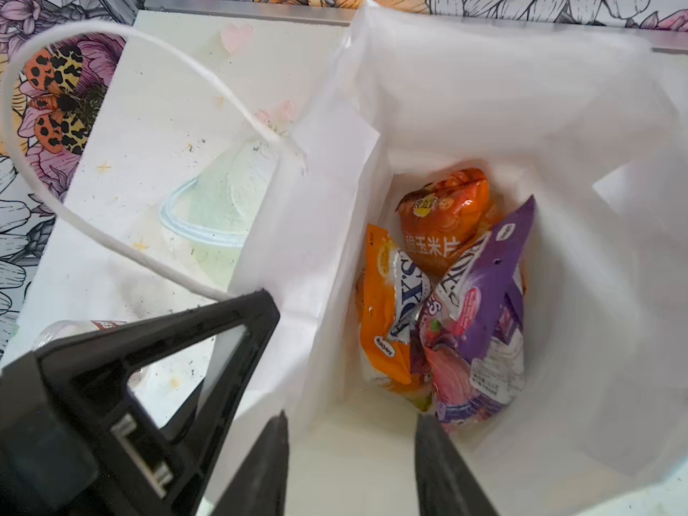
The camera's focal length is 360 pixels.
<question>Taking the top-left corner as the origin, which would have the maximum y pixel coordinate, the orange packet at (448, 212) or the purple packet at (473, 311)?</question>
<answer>the purple packet</answer>
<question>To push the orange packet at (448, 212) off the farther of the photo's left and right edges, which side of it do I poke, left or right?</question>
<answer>right</answer>
